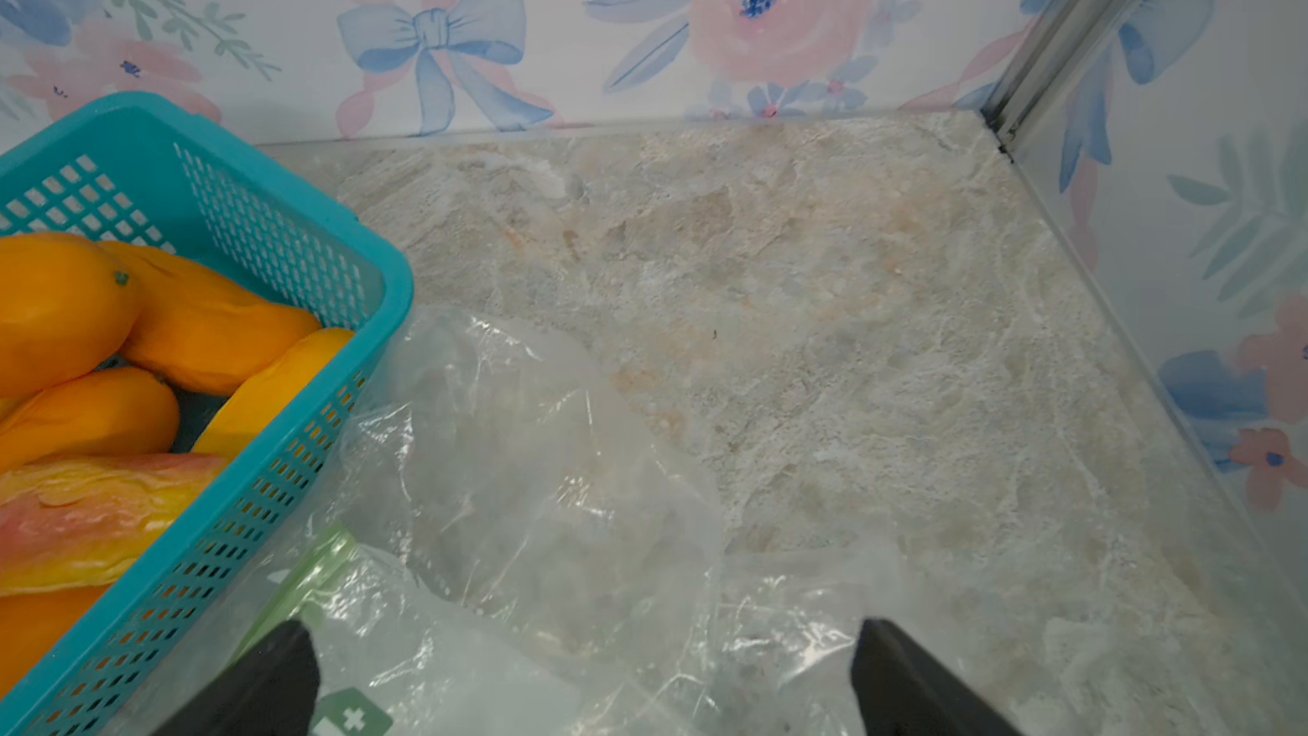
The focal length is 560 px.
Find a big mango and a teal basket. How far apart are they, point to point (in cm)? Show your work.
Big mango: at (206, 331), depth: about 33.6 cm
Teal basket: at (134, 170), depth: about 36.5 cm
Offset in the image plane: about 11.8 cm
Depth offset = 36.5 - 33.6 = 2.9 cm
Distance = sqrt(offset in the image plane^2 + depth offset^2) = sqrt(11.8^2 + 2.9^2) = 12.2 cm
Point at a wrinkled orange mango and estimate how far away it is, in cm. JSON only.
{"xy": [50, 527], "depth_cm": 24.3}
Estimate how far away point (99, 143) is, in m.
0.351
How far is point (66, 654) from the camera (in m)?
0.206
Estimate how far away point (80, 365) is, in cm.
28.8
